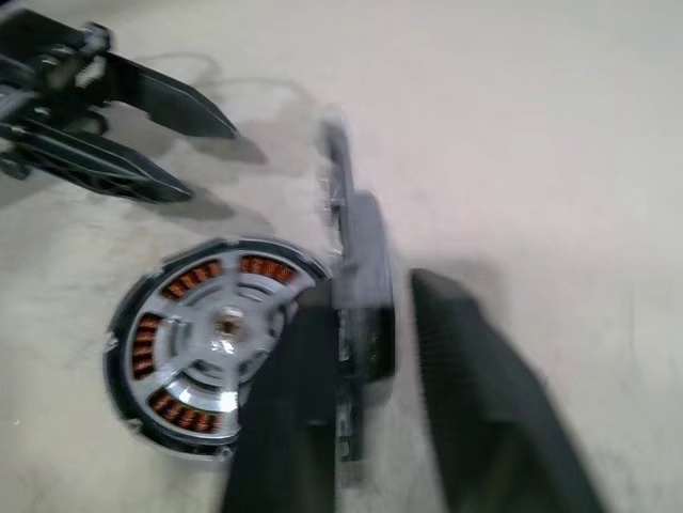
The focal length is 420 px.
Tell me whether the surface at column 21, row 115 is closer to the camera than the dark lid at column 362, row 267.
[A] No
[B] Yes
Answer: [A]
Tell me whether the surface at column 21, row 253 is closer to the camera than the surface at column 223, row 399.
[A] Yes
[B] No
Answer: [B]
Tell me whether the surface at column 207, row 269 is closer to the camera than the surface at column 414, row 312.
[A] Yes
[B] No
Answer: [B]
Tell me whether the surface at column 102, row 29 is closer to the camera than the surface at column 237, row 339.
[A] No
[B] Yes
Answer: [A]
